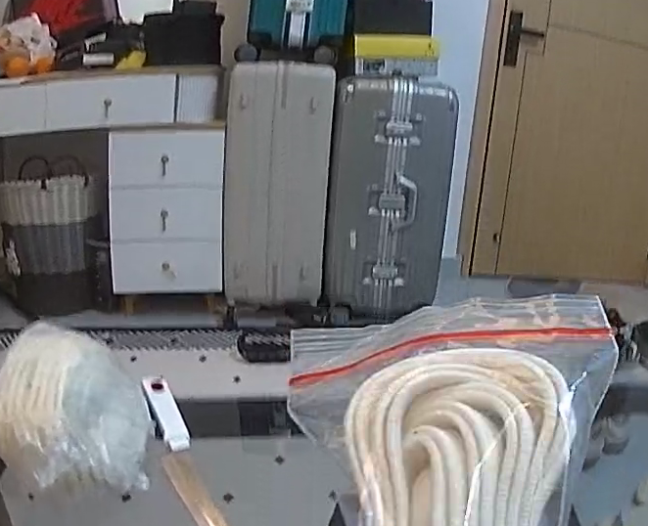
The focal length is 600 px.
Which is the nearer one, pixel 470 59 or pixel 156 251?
pixel 156 251

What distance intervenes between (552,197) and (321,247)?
1.065 metres

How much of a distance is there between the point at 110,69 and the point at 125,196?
36.9cm

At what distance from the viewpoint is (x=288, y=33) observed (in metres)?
1.616

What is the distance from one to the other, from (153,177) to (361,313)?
741 millimetres

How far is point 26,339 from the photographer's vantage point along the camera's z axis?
38.5cm

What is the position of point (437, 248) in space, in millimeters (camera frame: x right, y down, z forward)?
(337, -44, 1788)

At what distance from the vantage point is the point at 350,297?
1798mm

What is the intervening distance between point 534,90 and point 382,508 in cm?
228.9

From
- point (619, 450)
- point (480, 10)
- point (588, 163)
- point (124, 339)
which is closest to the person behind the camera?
point (619, 450)

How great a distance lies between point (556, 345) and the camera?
0.391 ft

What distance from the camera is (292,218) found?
173.2 centimetres

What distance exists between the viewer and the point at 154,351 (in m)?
1.600

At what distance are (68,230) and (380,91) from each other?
1006 millimetres

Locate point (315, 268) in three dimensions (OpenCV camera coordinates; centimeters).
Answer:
(-2.5, 1.5, 178.4)

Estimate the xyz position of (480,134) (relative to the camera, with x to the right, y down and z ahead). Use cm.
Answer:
(56.6, -49.4, 217.9)

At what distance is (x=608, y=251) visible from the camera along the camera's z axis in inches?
93.08

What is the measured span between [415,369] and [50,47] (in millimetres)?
1891

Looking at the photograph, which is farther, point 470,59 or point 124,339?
point 470,59

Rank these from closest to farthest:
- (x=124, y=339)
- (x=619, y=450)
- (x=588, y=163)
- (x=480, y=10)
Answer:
1. (x=619, y=450)
2. (x=124, y=339)
3. (x=480, y=10)
4. (x=588, y=163)

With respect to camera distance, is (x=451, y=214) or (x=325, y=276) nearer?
(x=325, y=276)

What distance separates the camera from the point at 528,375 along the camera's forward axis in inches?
4.45

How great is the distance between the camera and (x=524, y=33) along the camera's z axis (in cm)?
206.3
